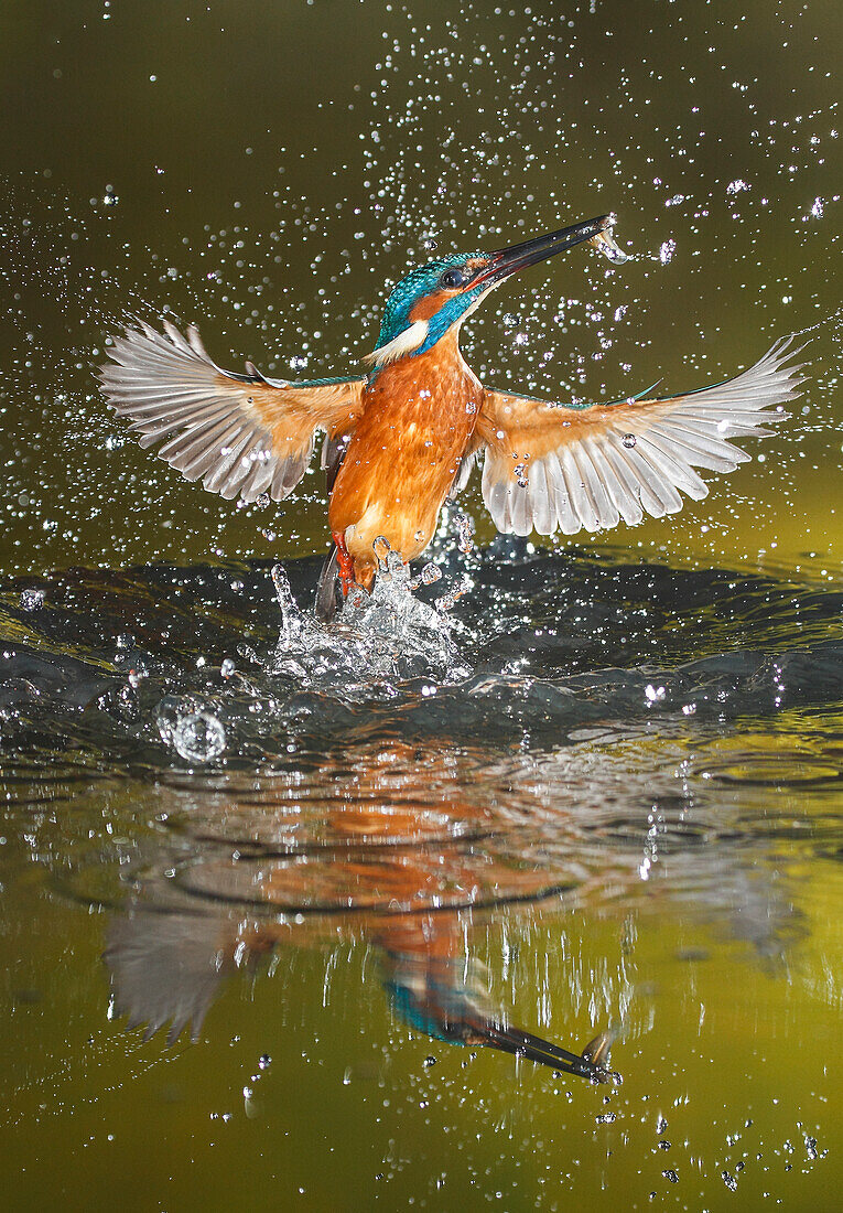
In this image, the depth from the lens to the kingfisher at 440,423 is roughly 55.9 cm.
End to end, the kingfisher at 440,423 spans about 22.0 cm.
